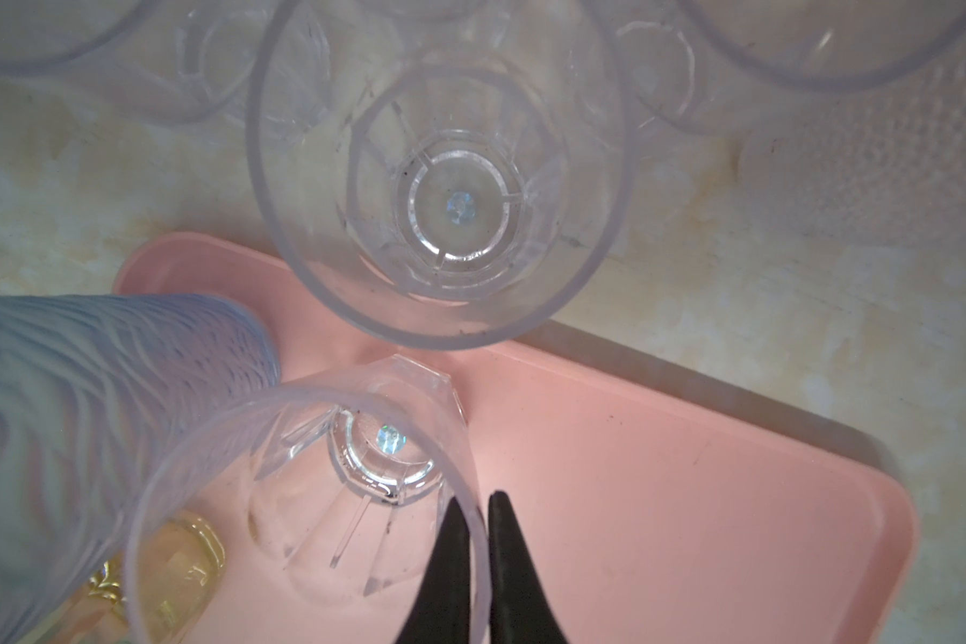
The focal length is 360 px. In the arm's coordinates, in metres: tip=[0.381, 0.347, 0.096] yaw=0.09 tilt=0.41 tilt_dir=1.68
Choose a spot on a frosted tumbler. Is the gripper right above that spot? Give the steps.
Frosted tumbler: at (104, 372)
Where the gripper would land: (477, 409)
Error right in the picture ≈ -0.091 m
Error up in the picture ≈ 0.035 m
Picture right, in the arm's axes = (cos(yaw), sin(yaw)) = (cos(0.09), sin(0.09)) = (0.996, 0.090)
Picture up, in the arm's axes = (-sin(yaw), cos(yaw)) = (-0.090, 0.996)
Move = error right · picture right + error up · picture up = -0.091 · (0.996, 0.090) + 0.035 · (-0.090, 0.996) = (-0.094, 0.027) m
Target = tip + move = (0.381, 0.347) + (-0.094, 0.027) = (0.287, 0.374) m
Distance to move = √((-0.094)² + 0.027²) = 0.098 m
Lined up (within 0.02 m)? 0.098 ≥ 0.02, so no
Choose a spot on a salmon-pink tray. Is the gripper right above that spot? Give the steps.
Salmon-pink tray: at (706, 531)
Where the gripper would land: (477, 409)
Error right in the picture ≈ 0.115 m
Error up in the picture ≈ -0.060 m
Picture right, in the arm's axes = (cos(yaw), sin(yaw)) = (cos(0.09), sin(0.09)) = (0.996, 0.090)
Picture up, in the arm's axes = (-sin(yaw), cos(yaw)) = (-0.090, 0.996)
Move = error right · picture right + error up · picture up = 0.115 · (0.996, 0.090) + (-0.060) · (-0.090, 0.996) = (0.120, -0.049) m
Target = tip + move = (0.381, 0.347) + (0.120, -0.049) = (0.501, 0.298) m
Distance to move = √(0.120² + (-0.049)²) = 0.130 m
Lined up (within 0.02 m)? 0.130 ≥ 0.02, so no
